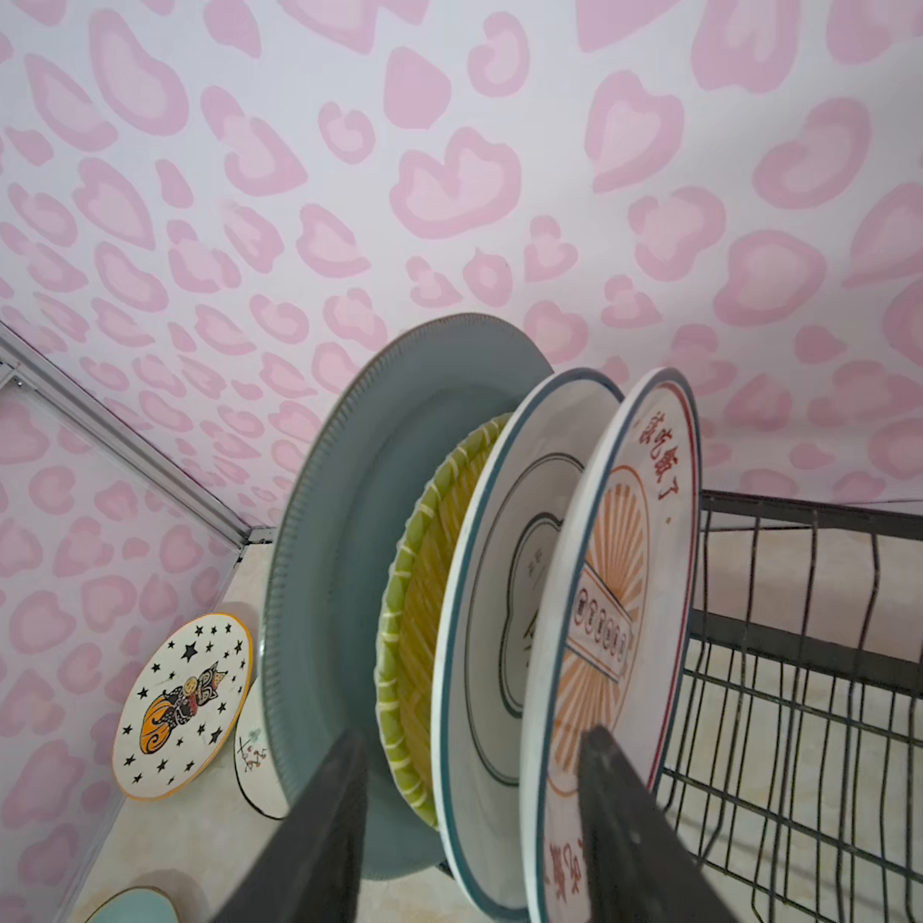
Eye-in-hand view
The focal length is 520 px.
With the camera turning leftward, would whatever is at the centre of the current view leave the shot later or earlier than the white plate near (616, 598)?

Later

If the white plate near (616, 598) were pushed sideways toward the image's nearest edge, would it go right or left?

Right

